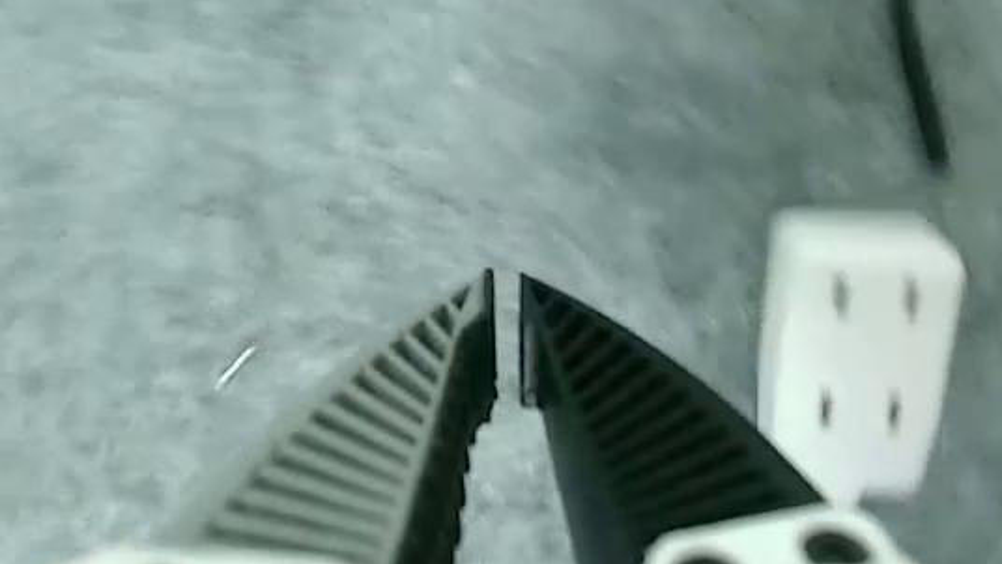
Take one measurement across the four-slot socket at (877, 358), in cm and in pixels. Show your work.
Actual span ≈ 3.4 cm
Edges: (759, 346), (949, 366)
Span in the image = √((949 − 759)² + (366 − 346)²) = 191 px
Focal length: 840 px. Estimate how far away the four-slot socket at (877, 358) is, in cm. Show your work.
Depth = focal length × actual span ÷ span in the image = 840 × 3.4 ÷ 191 = 15.0 cm
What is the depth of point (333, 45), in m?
0.165
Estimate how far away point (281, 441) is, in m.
0.087
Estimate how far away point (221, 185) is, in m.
0.167
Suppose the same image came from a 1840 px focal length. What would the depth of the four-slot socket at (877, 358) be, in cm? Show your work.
Depth = focal length × actual span ÷ span in the image = 1840 × 3.4 ÷ 191 = 32.8 cm
